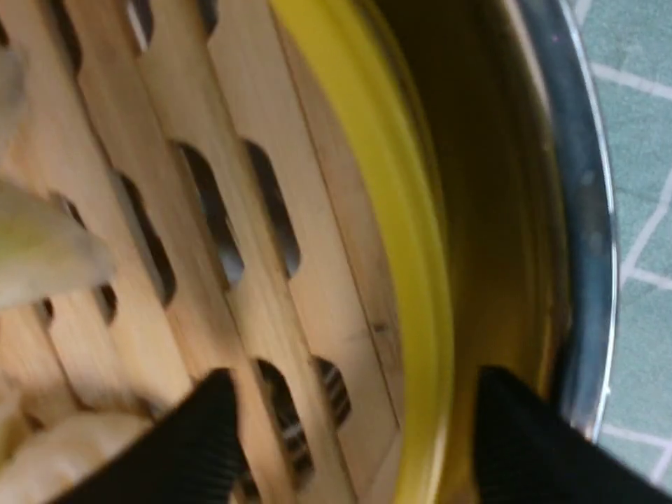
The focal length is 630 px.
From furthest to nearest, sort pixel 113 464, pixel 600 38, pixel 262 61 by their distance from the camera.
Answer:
1. pixel 600 38
2. pixel 262 61
3. pixel 113 464

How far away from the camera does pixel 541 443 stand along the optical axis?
3.42 inches

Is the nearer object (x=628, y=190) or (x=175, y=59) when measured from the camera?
(x=175, y=59)

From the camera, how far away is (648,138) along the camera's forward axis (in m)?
0.150

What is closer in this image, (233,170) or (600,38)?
(233,170)

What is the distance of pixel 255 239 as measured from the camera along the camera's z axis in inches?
4.78

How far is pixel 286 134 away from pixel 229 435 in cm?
5.3

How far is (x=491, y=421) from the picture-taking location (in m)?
0.105

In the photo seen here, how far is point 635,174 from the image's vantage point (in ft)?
0.504

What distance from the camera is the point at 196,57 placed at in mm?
111

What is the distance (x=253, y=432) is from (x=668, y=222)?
0.113 metres

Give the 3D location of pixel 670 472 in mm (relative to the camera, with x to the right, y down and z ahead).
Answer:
(97, 64, 182)

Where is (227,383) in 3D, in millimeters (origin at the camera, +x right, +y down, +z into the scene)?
(-19, 23, 109)

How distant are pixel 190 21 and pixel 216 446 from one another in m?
0.070

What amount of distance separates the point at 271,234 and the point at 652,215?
9.8 centimetres

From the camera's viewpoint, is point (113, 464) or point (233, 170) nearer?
point (113, 464)

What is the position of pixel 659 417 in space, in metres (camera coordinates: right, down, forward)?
(0.091, 0.046, 0.176)

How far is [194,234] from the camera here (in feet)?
0.401

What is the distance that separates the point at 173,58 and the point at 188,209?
0.090 ft

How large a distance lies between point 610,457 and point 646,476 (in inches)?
4.64

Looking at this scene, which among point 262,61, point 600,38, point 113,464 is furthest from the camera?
point 600,38

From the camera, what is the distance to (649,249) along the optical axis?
6.29 inches

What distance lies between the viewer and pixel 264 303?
12.6cm
